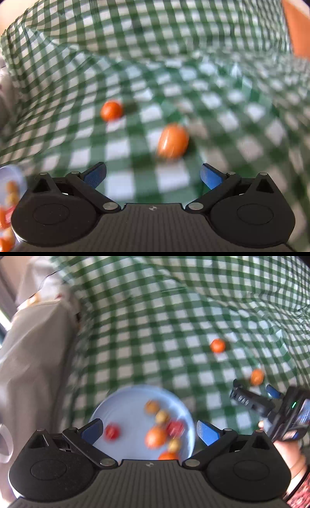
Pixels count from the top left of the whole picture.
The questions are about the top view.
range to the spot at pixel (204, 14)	0.371m
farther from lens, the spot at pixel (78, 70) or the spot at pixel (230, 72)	the spot at pixel (78, 70)
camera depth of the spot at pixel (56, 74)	0.367m
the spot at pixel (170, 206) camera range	0.058m
